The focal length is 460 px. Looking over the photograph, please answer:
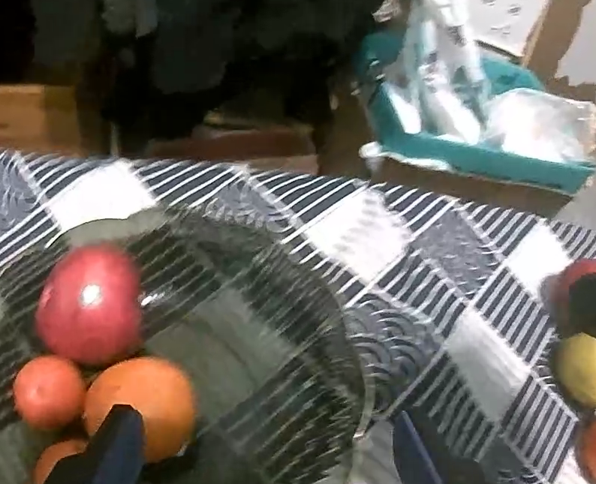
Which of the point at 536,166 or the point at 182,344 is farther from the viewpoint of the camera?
the point at 536,166

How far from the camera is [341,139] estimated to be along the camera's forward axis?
67.6 centimetres

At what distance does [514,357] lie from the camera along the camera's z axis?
335 millimetres

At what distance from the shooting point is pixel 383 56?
640 millimetres

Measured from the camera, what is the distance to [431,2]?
49.3 cm

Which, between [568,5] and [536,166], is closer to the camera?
[536,166]

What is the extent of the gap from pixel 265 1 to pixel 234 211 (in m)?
0.378

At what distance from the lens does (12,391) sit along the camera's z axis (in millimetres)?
242

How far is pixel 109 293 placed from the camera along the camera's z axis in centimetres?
24.0

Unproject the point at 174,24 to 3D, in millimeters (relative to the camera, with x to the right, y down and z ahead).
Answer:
(-139, -260, 487)

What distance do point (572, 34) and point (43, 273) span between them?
192.6 cm

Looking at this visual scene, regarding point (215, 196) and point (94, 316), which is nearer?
point (94, 316)

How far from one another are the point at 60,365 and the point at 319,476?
165 millimetres

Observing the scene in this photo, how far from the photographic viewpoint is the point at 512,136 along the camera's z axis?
60.0 centimetres

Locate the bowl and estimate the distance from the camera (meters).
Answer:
(269, 266), 0.309 meters

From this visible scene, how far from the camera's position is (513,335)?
0.350 m

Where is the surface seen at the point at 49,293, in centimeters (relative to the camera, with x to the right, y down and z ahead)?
(-14.0, 2.7, 23.1)

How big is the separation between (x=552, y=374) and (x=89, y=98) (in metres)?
0.795
